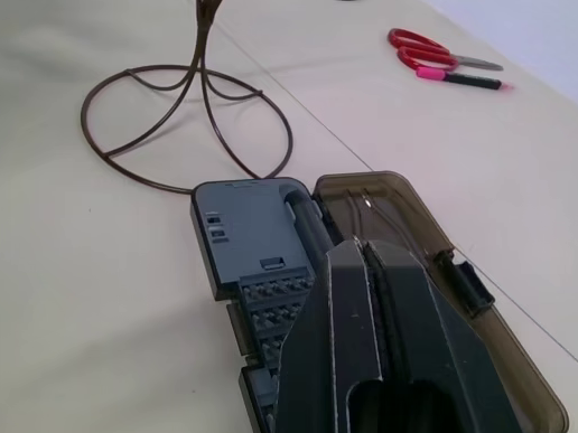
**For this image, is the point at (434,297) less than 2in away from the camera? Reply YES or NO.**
NO

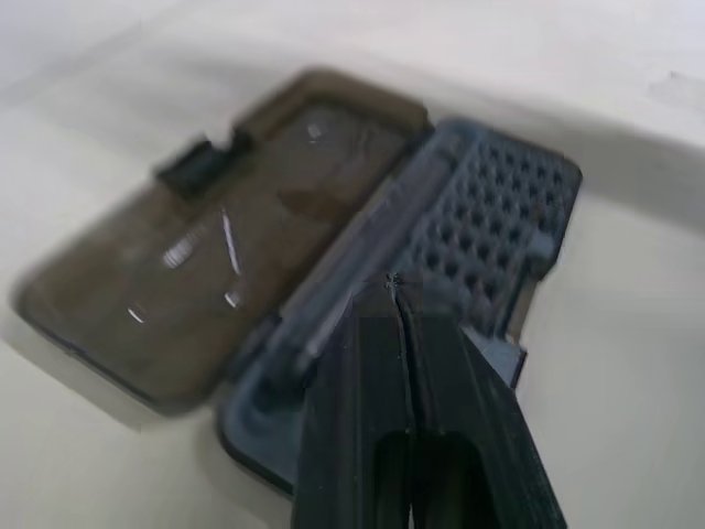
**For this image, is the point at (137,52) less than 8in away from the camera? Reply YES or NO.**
NO

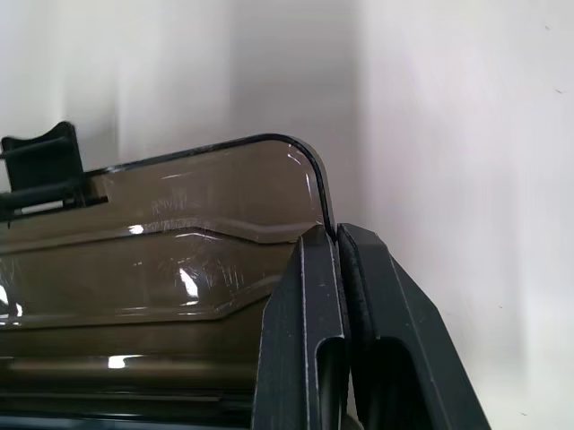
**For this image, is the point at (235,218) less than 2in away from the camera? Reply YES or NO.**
NO

